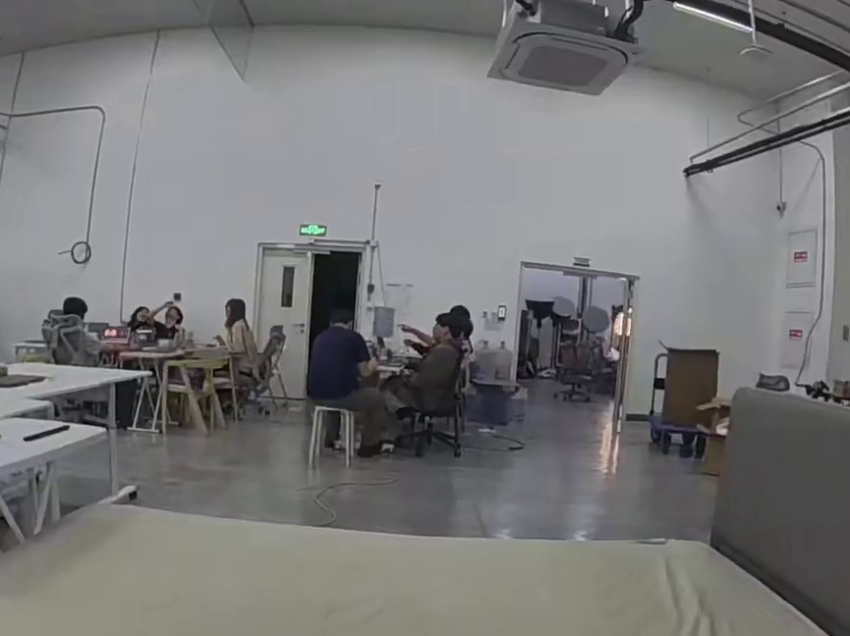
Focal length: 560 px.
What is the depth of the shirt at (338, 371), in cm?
430.4
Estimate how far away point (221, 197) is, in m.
6.795
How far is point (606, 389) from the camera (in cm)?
813.8
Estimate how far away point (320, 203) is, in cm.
693.4
